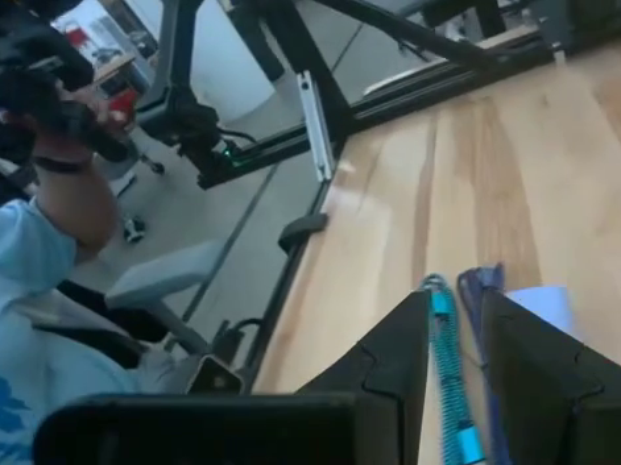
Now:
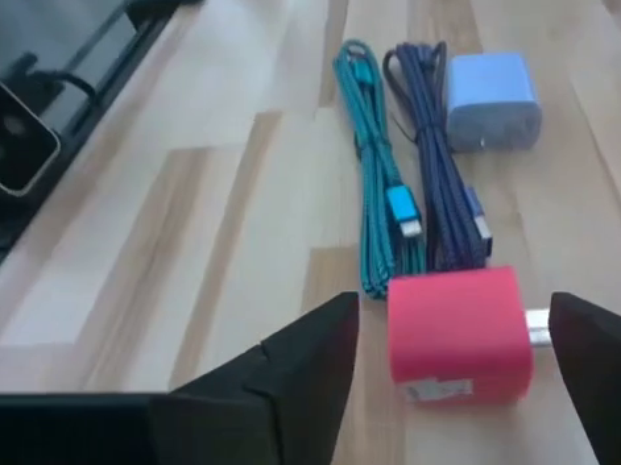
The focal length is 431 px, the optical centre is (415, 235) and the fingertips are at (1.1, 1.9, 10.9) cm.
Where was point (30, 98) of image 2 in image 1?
[226, 352]
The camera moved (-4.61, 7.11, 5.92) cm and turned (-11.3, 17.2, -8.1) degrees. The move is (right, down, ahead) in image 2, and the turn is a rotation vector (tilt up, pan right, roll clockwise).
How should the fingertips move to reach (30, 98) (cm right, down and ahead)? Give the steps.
In image 1: (226, 352)
Lens distortion: small
Without the rotation = (226, 352) rotated by (11.3, -17.2, 8.1) degrees = (40, 236)
Disparity in y = 236 - 98 = 138 px
Pixels from centre = 236 - 235 = 1 px
Depth = (focal length * move down - pixels from centre * move ahead) / disparity = (431 * 7.11 - 1 * 5.92) / 138 = (3064.41 - 5.92) / 138 = 3058.49 / 138 = 22.2 cm
Right of the camera ~ -20.1 cm
Down from the camera ~ -7.1 cm
From the fingertips = (right, down, depth) - fingertips = (-20.1, -7.1, 22.2) - (1.1, 1.9, 10.9) = (-21.2, -9.0, 11.3) cm
Between the fingers? no
